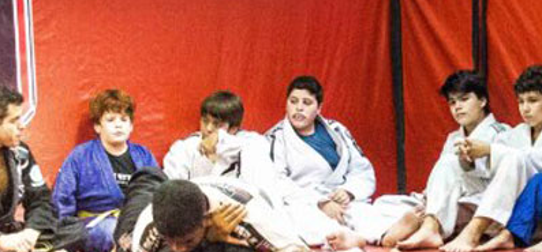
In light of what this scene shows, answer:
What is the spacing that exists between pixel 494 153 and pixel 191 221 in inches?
113

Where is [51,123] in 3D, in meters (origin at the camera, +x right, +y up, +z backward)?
(-1.17, 0.01, -7.31)

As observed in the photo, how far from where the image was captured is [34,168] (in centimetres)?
669

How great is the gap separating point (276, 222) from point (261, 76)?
3.37m

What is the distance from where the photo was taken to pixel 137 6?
7627mm

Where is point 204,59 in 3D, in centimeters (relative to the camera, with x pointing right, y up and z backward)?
(-38, 38, -792)

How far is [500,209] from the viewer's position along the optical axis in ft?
23.0

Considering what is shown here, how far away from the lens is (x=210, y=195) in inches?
189

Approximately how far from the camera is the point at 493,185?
7045 mm

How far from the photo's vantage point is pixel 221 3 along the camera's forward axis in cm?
798

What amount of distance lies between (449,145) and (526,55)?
717 millimetres

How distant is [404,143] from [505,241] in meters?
1.82

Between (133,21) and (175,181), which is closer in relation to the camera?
(175,181)

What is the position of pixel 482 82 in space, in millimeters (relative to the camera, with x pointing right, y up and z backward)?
(1156, 239, -7613)

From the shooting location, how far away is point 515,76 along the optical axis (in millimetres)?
7889

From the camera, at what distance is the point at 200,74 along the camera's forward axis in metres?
7.90

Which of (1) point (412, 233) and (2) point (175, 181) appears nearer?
(2) point (175, 181)

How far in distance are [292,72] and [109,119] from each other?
1.50 meters

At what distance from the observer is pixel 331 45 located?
8.45 metres

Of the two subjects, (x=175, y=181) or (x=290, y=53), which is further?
(x=290, y=53)

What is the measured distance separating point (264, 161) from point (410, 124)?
1.60m
